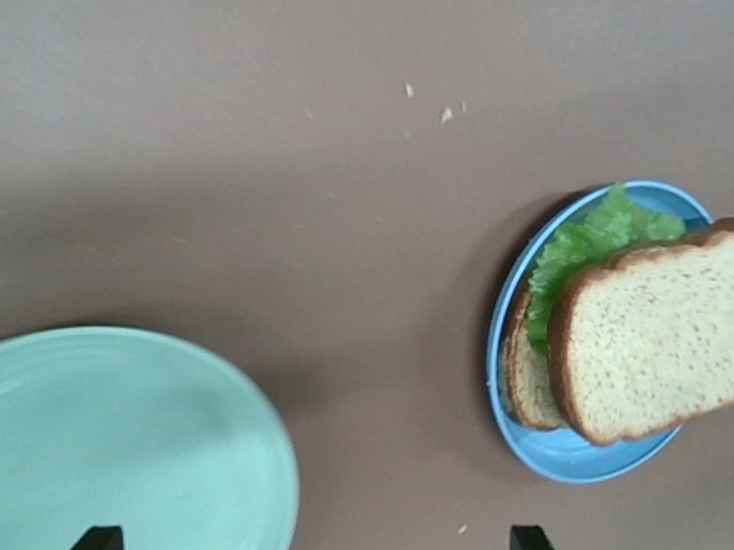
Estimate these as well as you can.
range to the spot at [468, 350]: 15 in
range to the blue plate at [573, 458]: 17 in
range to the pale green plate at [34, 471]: 11 in
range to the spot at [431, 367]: 15 in
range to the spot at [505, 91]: 14 in
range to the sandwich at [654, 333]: 15 in
